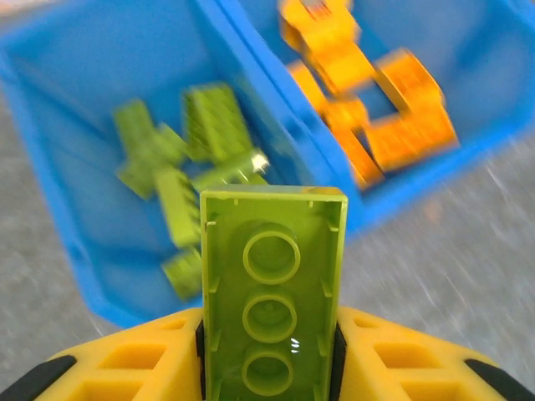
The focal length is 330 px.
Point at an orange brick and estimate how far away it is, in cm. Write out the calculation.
Pixel: (402, 139)
Opposite edges: (371, 151), (450, 121)
Size in pixels = sqrt((450 - 371)**2 + (151 - 121)**2) = 85 px
Real size ~ 6.6 cm
Distance from the camera = focal length * real size / size in pixels = 330 * 6.6 / 85 = 25.6 cm
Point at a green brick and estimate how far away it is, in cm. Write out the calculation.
Pixel: (218, 134)
Opposite edges: (201, 87), (224, 160)
Size in pixels = sqrt((224 - 201)**2 + (160 - 87)**2) = 77 px
Real size ~ 6.6 cm
Distance from the camera = focal length * real size / size in pixels = 330 * 6.6 / 77 = 28.3 cm
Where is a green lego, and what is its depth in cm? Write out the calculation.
Pixel: (273, 238)
Opposite edges: (203, 293), (338, 293)
Size in pixels = 338 - 203 = 135 px
Real size ~ 3.2 cm
Distance from the camera = focal length * real size / size in pixels = 330 * 3.2 / 135 = 7.8 cm
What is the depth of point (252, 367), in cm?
8.4
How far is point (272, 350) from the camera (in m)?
0.082
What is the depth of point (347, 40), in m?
0.295
